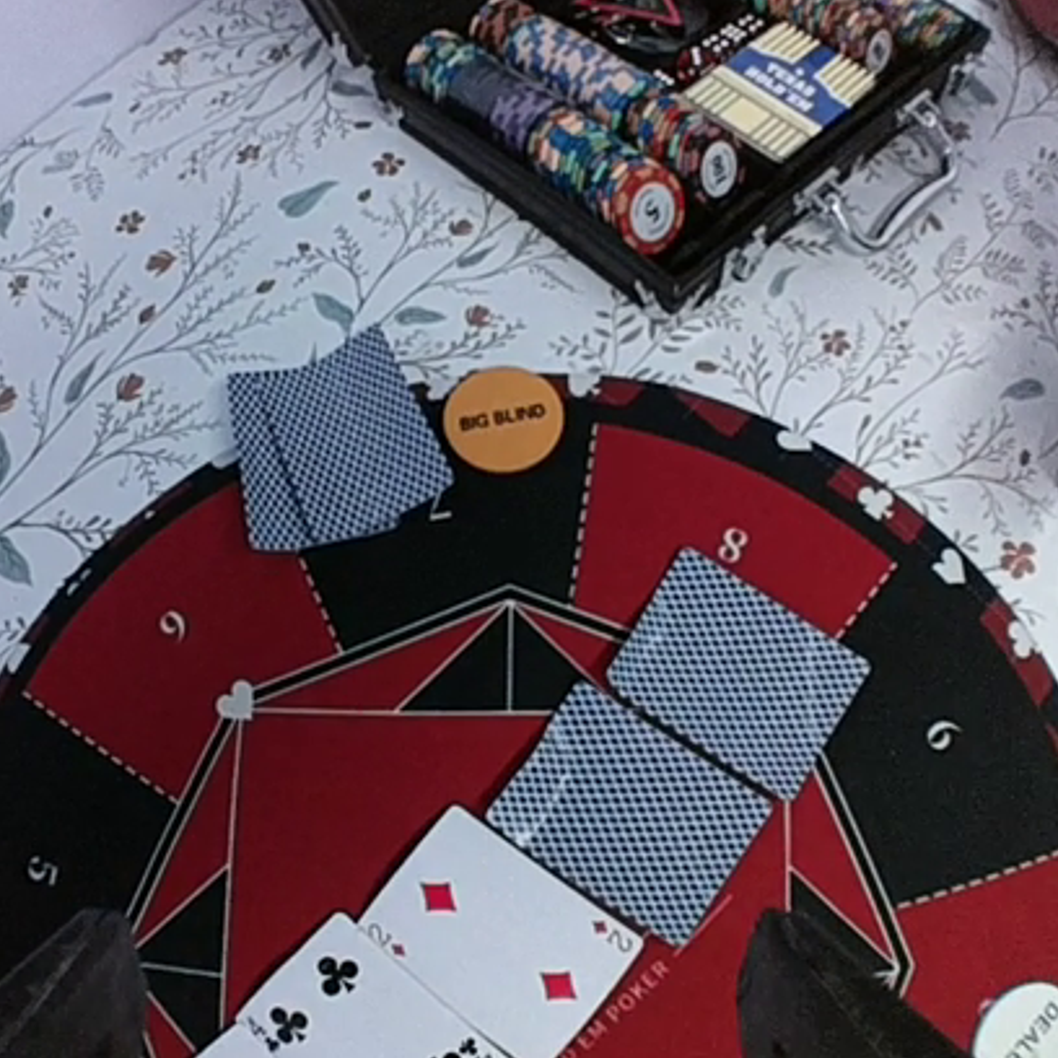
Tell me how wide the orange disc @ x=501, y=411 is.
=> About 4.7 cm.
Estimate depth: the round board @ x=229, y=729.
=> About 32.5 cm.
